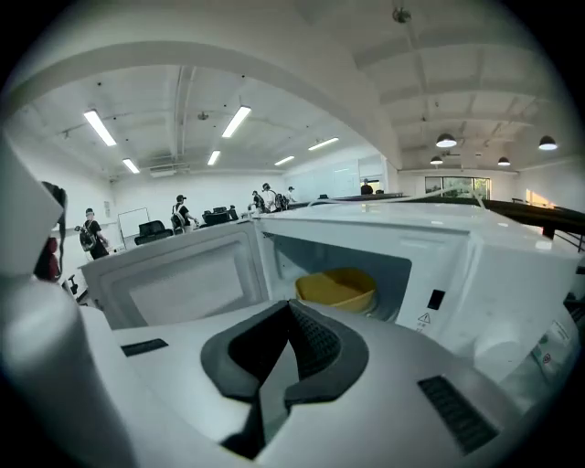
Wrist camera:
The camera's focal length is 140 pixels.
**Now determine: point (191, 196) or point (222, 236), which is farther from the camera?
(A) point (222, 236)
(B) point (191, 196)**
(B)

**camera to point (230, 306) distance pls
(A) 55.6 centimeters
(B) 29.0 centimeters**
(B)

**Compute the depth of point (259, 260) in camera coordinates.
(A) 17.2 centimeters
(B) 64.6 centimeters
(C) 33.3 centimeters**
(C)

**When you look at this photo, can you tell me which of the two, point (229, 274) or point (208, 125), is positioned farther away from the camera that took it?
(A) point (208, 125)
(B) point (229, 274)**
(A)

**Determine the distance from point (259, 260) to point (230, 306).
(A) 13.1 centimeters
(B) 6.4 centimeters**
(A)

**Estimate how far from the lens point (271, 220) is.
(A) 27.9 centimeters
(B) 59.6 centimeters
(C) 127.6 centimeters**
(A)

**What's the as-the-crow-flies distance from point (222, 236) to point (208, 125)?
(A) 301.8 centimeters
(B) 472.2 centimeters
(C) 192.9 centimeters
(D) 738.8 centimeters**
(B)

